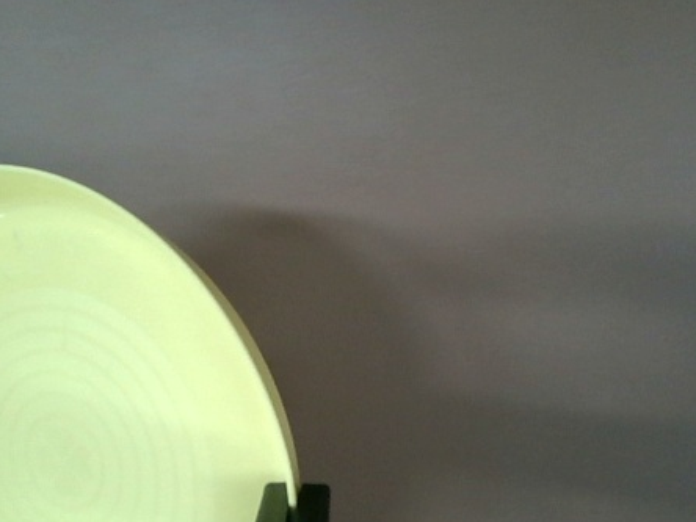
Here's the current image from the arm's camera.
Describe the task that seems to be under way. The gripper seems to be grasping or placing a plate by its edge.
Estimate how far from the lens the worktop at (541, 159) is. No need to be exact. Say it as you would aloud. ten inches
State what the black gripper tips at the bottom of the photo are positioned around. The black gripper tips are on either side of the plate's rim.
From the camera's point of view, is the yellow plate at (41, 425) more than 16 inches away? Answer yes or no. no
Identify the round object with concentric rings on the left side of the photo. It is a pale yellow-green plate.
